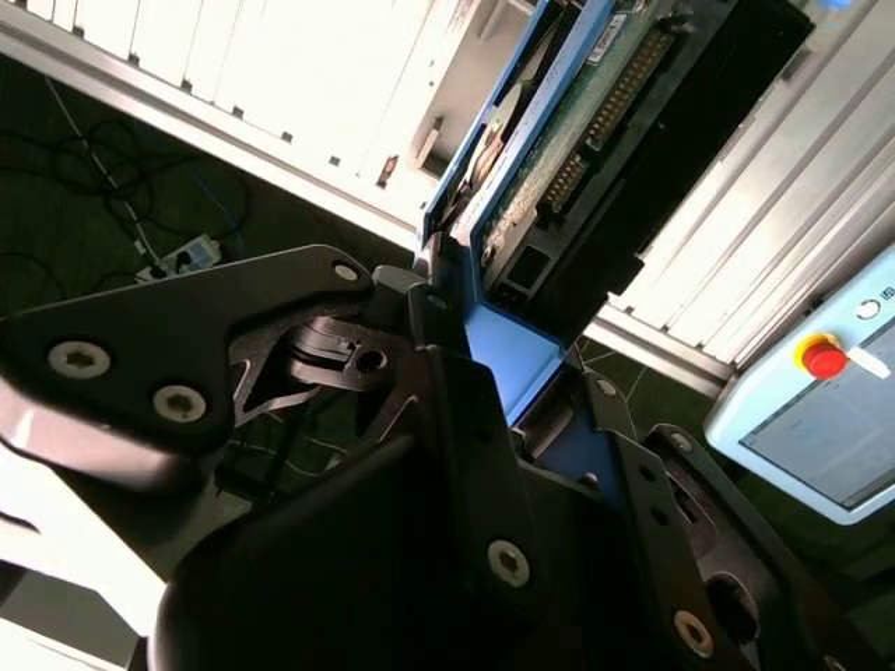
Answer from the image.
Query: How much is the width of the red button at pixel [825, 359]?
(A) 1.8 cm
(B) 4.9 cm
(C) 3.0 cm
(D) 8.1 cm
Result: C
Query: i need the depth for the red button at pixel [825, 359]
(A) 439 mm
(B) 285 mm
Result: A
